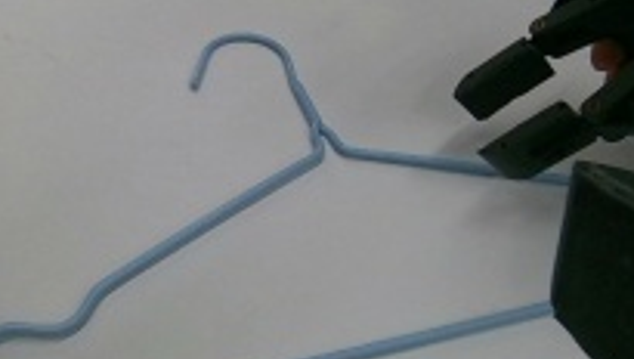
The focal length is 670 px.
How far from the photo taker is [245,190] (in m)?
0.303

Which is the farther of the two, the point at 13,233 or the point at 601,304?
the point at 13,233

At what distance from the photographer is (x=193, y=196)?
297 millimetres

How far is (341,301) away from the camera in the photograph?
0.275m

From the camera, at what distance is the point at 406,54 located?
393mm

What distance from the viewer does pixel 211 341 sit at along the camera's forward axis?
25.2cm

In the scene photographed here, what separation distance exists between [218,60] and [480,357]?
19.6 centimetres

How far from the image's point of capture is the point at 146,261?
26.9 cm

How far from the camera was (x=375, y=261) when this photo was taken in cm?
29.2

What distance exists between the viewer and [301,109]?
347mm

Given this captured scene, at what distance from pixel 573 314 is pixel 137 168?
233 millimetres

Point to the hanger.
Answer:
(211, 218)

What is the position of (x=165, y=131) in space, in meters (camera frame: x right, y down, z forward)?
(-0.074, -0.023, 0.320)

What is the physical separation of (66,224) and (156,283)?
48mm

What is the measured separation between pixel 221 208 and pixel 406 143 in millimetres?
102

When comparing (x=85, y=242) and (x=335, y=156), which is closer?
(x=85, y=242)

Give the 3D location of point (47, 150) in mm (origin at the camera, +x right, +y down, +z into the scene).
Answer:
(-126, -14, 298)
